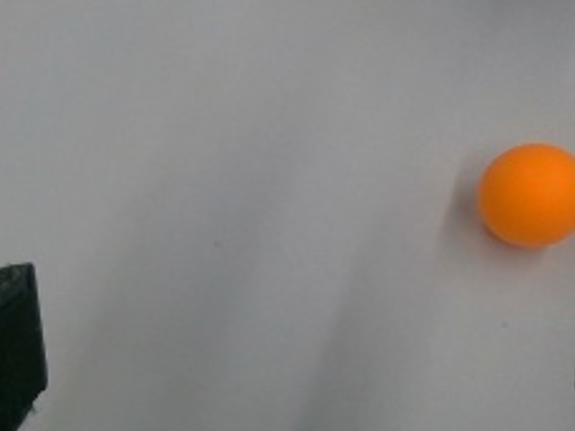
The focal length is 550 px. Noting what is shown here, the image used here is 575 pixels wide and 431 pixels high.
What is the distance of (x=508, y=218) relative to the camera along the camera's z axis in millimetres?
212

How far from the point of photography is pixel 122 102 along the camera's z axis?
0.298m

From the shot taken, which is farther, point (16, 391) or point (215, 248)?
point (215, 248)

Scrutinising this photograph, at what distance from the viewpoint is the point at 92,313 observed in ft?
0.816

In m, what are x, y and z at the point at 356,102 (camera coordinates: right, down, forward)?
(0.034, -0.056, 0.278)

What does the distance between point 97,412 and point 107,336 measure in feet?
0.109

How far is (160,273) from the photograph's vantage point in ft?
0.829

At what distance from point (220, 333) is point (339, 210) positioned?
78mm

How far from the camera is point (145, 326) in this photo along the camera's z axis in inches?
9.55

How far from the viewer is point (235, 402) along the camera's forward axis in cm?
22.4

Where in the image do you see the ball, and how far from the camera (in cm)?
(535, 192), 20.6 cm

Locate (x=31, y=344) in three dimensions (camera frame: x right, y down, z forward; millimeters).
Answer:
(-38, 19, 79)

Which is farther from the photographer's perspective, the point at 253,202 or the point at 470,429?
the point at 253,202

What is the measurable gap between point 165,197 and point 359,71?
11.7 centimetres

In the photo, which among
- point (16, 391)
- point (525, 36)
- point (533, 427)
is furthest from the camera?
point (525, 36)

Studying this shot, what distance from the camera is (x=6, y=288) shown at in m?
0.075

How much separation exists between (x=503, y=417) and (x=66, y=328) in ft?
0.626

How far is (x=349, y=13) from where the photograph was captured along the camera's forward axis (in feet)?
0.991
